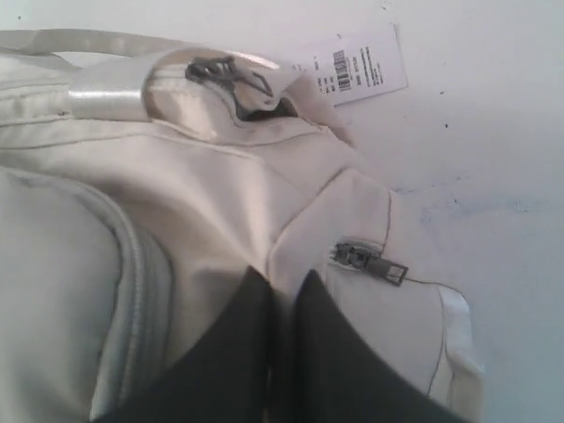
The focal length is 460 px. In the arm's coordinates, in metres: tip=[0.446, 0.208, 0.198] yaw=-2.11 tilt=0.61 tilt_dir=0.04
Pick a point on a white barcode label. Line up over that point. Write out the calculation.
White barcode label: at (353, 66)
Spot straight below the gripper: (381, 272)
Error right in the image ≈ -0.017 m
Error up in the image ≈ 0.143 m
Image right, in the arm's axes = (cos(yaw), sin(yaw)) = (cos(-2.11), sin(-2.11)) = (-0.513, -0.858)
Image up, in the arm's axes = (-sin(yaw), cos(yaw)) = (0.858, -0.513)
Move = error right * image right + error up * image up = -0.017 * (-0.513, -0.858) + 0.143 * (0.858, -0.513) = (0.131, -0.059) m
New position = tip + move = (0.446, 0.208) + (0.131, -0.059) = (0.577, 0.149) m
Distance to move = sqrt(0.131^2 + (-0.059)^2) = 0.144 m
Lined up before the move (within 0.02 m)? 0.144 >= 0.02, so no
